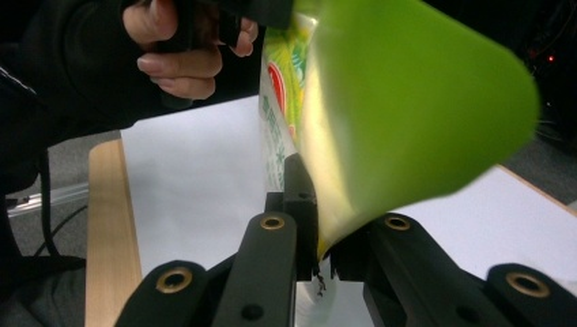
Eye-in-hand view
1. What's the z-distance of the point at [211, 53] from the camera?
I'd estimate 0.203 m.
2. Give an estimate of the distance between the point at [150, 222] and the point at [399, 228].
0.353 m or so.
3. Depth to the point at [150, 222], please.
It's roughly 0.362 m from the lens.
4. The point at [546, 259] closer than the point at [29, 87]?
Nope.
5. Which sits in front relative to the camera, the point at [22, 154] or the point at [399, 228]?
The point at [399, 228] is closer to the camera.
6. Estimate depth: the point at [304, 180].
Estimated at 0.091 m.
